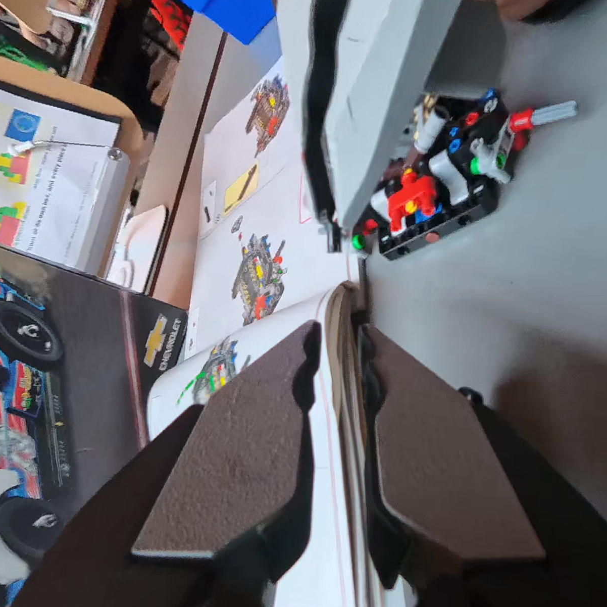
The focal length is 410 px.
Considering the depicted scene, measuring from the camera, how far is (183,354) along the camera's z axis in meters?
0.370

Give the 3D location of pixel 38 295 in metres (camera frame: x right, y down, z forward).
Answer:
(-0.188, 0.000, 0.317)

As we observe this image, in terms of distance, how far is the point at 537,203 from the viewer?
0.535 feet

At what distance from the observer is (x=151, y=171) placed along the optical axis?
2.128 ft

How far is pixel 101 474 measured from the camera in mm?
341

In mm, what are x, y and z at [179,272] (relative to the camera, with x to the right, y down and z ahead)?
(-122, -24, 437)

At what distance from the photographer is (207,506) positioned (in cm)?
6.9

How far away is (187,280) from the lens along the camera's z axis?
1.369ft

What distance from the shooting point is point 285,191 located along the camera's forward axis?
31.1 cm

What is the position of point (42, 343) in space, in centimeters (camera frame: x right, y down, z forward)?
(-19.0, 3.5, 31.9)

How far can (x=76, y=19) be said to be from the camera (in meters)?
1.722

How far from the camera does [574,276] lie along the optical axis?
0.141 m
